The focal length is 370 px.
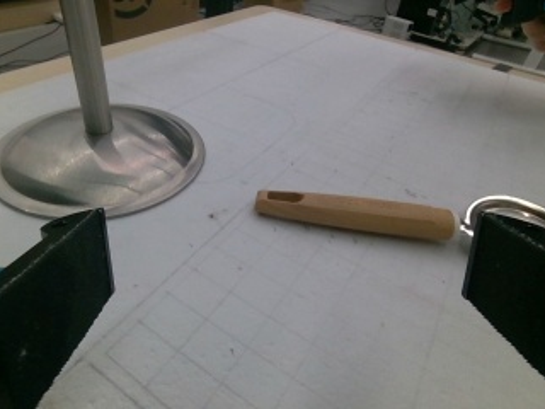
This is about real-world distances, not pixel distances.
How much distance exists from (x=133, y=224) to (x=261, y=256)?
0.078 meters

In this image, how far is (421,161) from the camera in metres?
0.315

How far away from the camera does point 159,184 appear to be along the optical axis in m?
0.243

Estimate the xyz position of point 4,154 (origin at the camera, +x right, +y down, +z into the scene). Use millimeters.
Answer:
(-180, -34, 236)

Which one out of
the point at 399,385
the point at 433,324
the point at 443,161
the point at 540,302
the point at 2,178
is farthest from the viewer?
the point at 443,161

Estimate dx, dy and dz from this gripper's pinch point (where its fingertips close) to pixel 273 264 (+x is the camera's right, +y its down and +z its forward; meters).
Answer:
(-0.003, 0.026, 0.092)

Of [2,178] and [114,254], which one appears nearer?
[114,254]

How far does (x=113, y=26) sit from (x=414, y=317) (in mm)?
1925

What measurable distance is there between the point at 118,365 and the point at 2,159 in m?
0.170

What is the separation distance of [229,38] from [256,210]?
35.2cm

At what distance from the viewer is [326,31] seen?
591mm

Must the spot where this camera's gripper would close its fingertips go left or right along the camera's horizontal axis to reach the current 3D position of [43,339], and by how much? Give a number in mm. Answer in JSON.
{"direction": "left", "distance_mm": 43}

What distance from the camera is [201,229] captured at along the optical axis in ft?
0.718

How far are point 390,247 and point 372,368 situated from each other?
83 millimetres

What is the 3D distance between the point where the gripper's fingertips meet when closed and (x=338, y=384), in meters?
0.087

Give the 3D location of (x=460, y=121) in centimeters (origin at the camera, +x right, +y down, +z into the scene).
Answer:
(19.1, -8.4, 38.8)

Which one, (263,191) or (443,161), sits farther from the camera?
(443,161)

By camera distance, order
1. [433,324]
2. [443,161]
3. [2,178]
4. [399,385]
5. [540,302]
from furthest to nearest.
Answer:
[443,161] → [2,178] → [433,324] → [399,385] → [540,302]

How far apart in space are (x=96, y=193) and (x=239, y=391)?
148 millimetres

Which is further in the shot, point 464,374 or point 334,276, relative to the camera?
point 334,276

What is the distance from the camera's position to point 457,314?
0.198 m

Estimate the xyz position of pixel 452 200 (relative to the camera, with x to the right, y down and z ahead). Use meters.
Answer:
(0.131, -0.003, 0.278)

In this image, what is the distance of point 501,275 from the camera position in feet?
0.266

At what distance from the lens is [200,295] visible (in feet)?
0.599

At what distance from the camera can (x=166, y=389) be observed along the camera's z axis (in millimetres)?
146

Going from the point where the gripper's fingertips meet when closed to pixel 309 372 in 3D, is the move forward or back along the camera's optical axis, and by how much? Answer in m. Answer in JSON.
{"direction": "forward", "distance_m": 0.048}

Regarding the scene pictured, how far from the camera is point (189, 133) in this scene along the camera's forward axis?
0.965 ft
